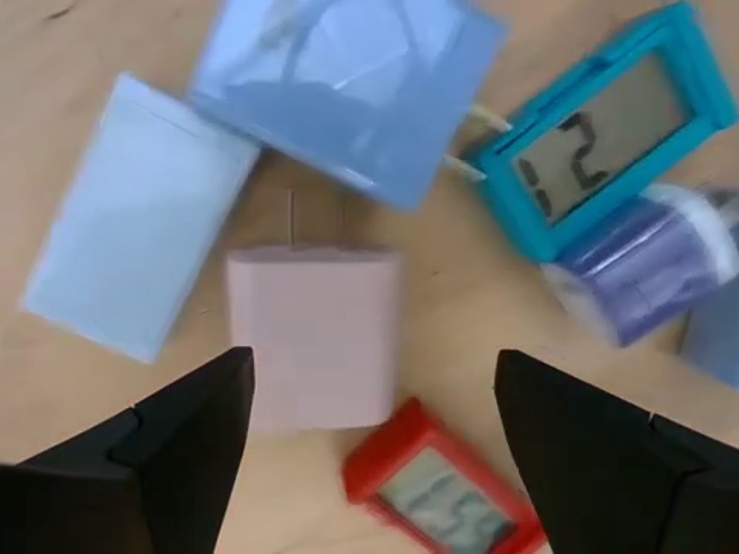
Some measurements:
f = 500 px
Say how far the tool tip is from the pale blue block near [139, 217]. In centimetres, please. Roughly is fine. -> 7 cm
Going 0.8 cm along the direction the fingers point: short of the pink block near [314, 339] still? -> yes
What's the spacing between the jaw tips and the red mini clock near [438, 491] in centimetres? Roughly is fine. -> 8 cm
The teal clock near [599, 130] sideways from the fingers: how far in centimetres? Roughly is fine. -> right 7 cm
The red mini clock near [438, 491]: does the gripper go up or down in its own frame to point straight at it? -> down
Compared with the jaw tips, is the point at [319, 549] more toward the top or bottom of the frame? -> bottom
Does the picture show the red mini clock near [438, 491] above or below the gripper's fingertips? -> below
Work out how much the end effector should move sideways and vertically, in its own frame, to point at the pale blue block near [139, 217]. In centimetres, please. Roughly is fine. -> left 6 cm; up 3 cm
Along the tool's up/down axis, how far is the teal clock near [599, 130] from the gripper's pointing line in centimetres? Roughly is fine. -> up 5 cm
